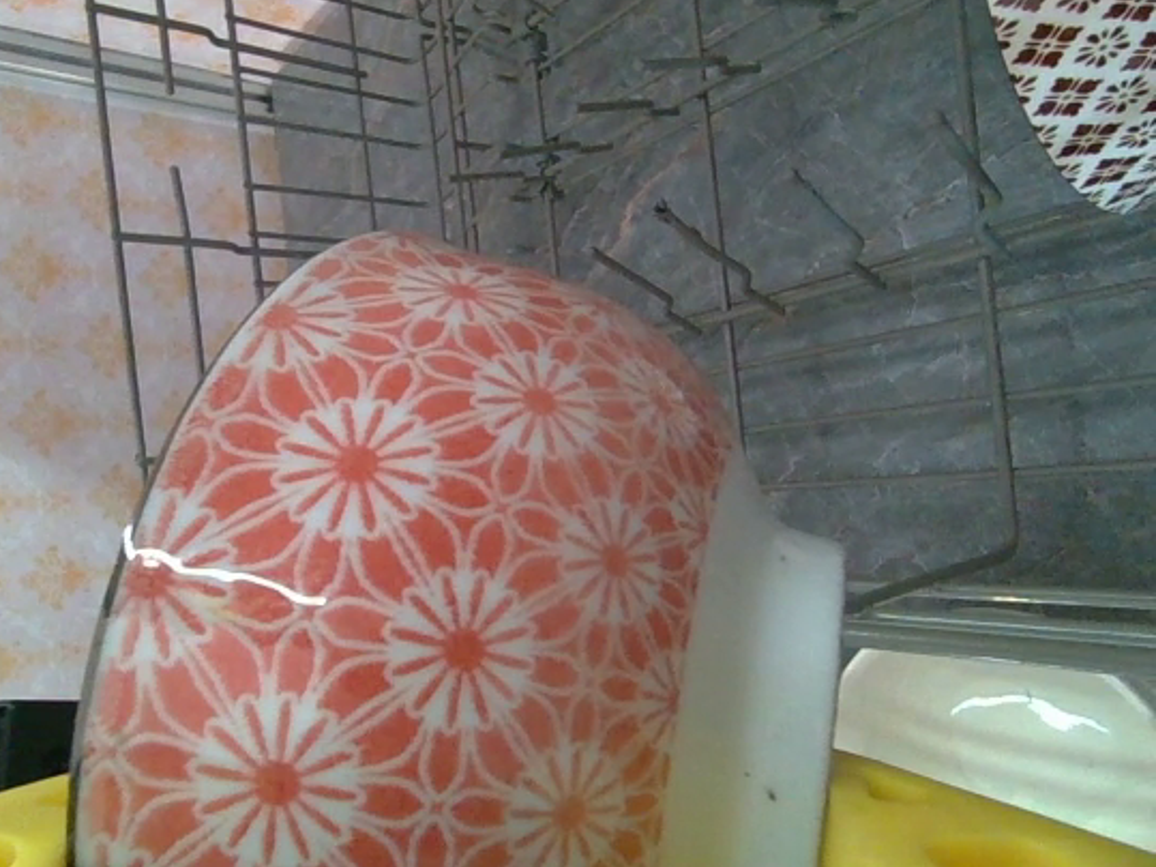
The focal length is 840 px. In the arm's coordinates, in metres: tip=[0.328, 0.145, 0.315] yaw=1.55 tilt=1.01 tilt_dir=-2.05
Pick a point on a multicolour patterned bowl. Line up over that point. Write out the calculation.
Multicolour patterned bowl: pixel (457, 715)
Going straight down, the gripper lands at: (1063, 610)
Offset right in the picture ≈ 0.020 m (measured parallel to the ground, though from here the point appears left of the landing spot)
Offset up in the picture ≈ 0.018 m (measured parallel to the ground, though from here the point appears below the landing spot)
Picture right, in the arm's axes = (cos(yaw), sin(yaw)) = (cos(1.55), sin(1.55)) = (0.021, 1.000)
Picture up, in the arm's axes = (-sin(yaw), cos(yaw)) = (-1.000, 0.021)
Move = offset right × picture right + offset up × picture up = 0.020 × (0.021, 1.000) + 0.018 × (-1.000, 0.021) = (-0.018, 0.020) m
New position = tip + move = (0.328, 0.145) + (-0.018, 0.020) = (0.310, 0.165) m
Distance to move = √((-0.018)² + 0.020²) = 0.027 m
Lined up before moving (within 0.02 m)? 0.027 ≥ 0.02, so no
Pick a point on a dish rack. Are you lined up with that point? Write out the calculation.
Dish rack: pixel (792, 162)
Going straight down, the gripper lands at: (1063, 610)
Offset right in the picture ≈ -0.164 m
Offset up in the picture ≈ 0.160 m
Picture right, in the arm's axes = (cos(yaw), sin(yaw)) = (cos(1.55), sin(1.55)) = (0.021, 1.000)
Picture up, in the arm's axes = (-sin(yaw), cos(yaw)) = (-1.000, 0.021)
Move = offset right × picture right + offset up × picture up = -0.164 × (0.021, 1.000) + 0.160 × (-1.000, 0.021) = (-0.163, -0.161) m
New position = tip + move = (0.328, 0.145) + (-0.163, -0.161) = (0.165, -0.016) m
Distance to move = √((-0.163)² + (-0.161)²) = 0.229 m
Lined up (within 0.02 m)? 0.229 ≥ 0.02, so no
